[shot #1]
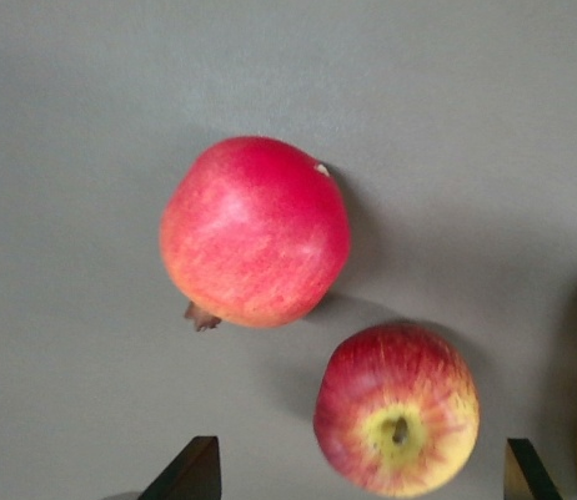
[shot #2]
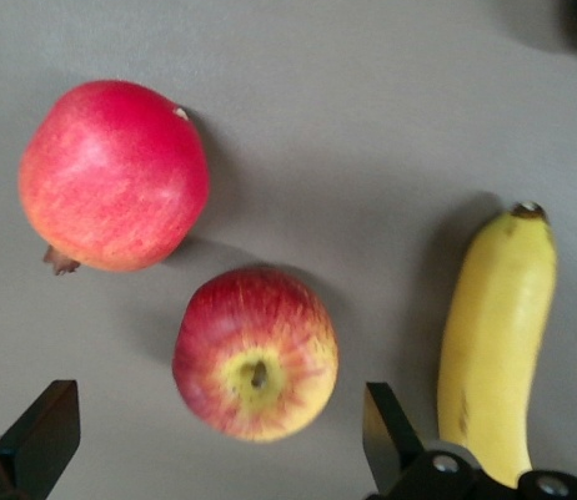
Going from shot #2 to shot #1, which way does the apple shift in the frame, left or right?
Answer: right
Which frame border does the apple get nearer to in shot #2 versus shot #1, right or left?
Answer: left
